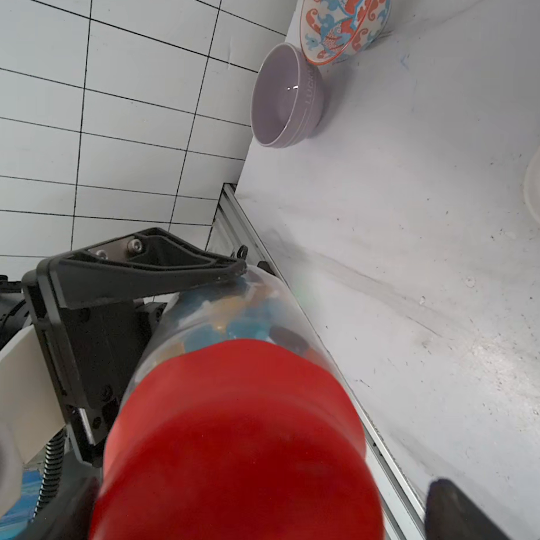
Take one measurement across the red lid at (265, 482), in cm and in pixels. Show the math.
Actual size ≈ 5.3 cm
Edge pixels: (103, 482), (374, 482)
Size in the image = 374 − 103 = 271 px
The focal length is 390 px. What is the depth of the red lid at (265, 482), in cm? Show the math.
Depth = focal length × actual size / size in the image = 390 × 5.3 / 271 = 7.6 cm
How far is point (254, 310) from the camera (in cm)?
13.0
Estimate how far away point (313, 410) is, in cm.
8.0
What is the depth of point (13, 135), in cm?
55.1
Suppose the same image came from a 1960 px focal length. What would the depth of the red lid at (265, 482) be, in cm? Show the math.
Depth = focal length × actual size / size in the image = 1960 × 5.3 / 271 = 38.3 cm
